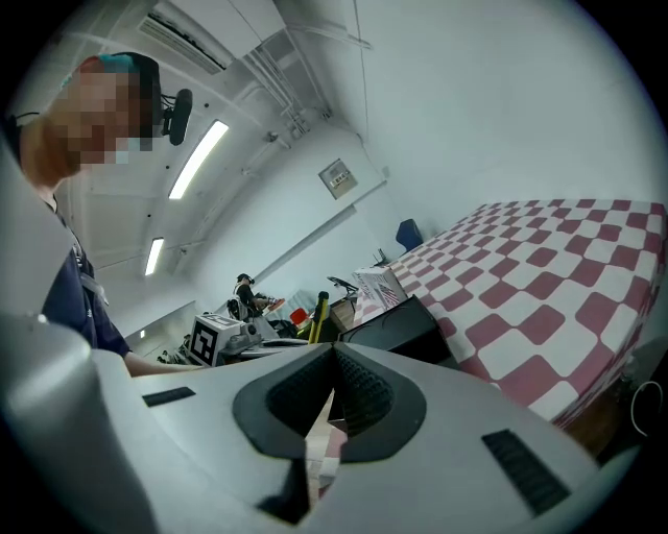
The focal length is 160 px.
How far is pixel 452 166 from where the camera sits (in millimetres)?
836

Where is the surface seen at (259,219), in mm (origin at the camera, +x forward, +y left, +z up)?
(2858, 1465, 902)

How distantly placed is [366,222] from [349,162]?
1.071 meters

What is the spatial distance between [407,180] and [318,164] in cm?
153.5

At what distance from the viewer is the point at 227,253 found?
10.457 feet

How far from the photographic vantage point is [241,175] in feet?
7.997

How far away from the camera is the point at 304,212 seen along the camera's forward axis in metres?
2.692

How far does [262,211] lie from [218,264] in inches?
71.27

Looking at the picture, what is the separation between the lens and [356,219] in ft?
8.502

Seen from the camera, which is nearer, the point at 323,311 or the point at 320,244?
the point at 323,311

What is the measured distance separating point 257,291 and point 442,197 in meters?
3.643

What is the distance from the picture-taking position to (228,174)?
235.7 centimetres

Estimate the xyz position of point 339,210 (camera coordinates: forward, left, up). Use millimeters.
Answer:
(2584, -96, 939)

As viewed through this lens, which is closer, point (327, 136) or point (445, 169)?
point (445, 169)

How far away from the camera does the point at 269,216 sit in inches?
110.60

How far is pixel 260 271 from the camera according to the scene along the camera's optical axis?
10.322 feet

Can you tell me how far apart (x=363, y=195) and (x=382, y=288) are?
2346mm

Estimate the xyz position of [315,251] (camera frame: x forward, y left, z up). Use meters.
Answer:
(2.853, 0.335, 0.248)

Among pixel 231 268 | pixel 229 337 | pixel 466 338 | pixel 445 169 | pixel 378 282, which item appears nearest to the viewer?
pixel 229 337

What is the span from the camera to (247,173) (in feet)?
7.416

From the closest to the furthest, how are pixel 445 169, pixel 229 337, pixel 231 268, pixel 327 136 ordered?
pixel 229 337 → pixel 445 169 → pixel 327 136 → pixel 231 268

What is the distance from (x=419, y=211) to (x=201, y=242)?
4517 mm

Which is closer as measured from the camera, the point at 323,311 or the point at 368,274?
the point at 323,311
